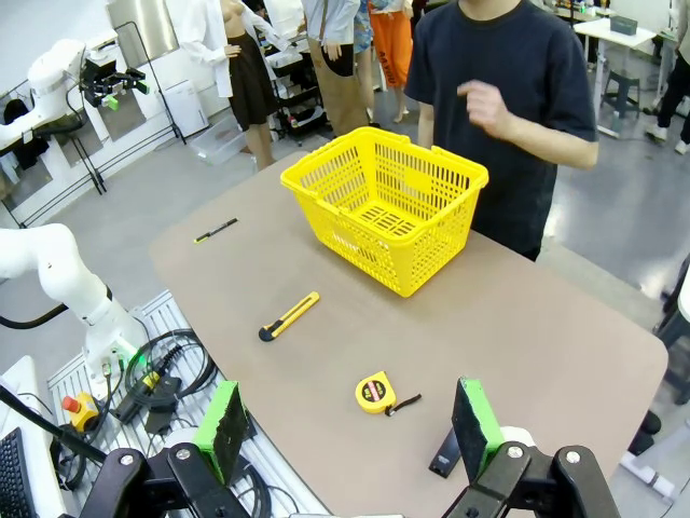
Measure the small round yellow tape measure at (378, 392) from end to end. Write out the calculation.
True size ~ 6.0 cm
Endpoints: (358, 403), (392, 386)
Size in pixels = sqrt((392 - 358)**2 + (403 - 386)**2) = 38 px
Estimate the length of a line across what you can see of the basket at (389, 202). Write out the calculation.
True size ~ 36.9 cm
Endpoints: (319, 149), (464, 246)
Size in pixels = sqrt((464 - 319)**2 + (246 - 149)**2) = 174 px
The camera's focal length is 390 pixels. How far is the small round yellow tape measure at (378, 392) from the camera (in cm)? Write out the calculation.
Distance = focal length * true size / size in pixels = 390 * 6.0 / 38 = 61.6 cm
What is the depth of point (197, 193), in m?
2.998
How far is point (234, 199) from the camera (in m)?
1.116
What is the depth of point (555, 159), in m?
0.686
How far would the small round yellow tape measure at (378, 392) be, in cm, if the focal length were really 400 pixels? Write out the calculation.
Distance = focal length * true size / size in pixels = 400 * 6.0 / 38 = 63.2 cm
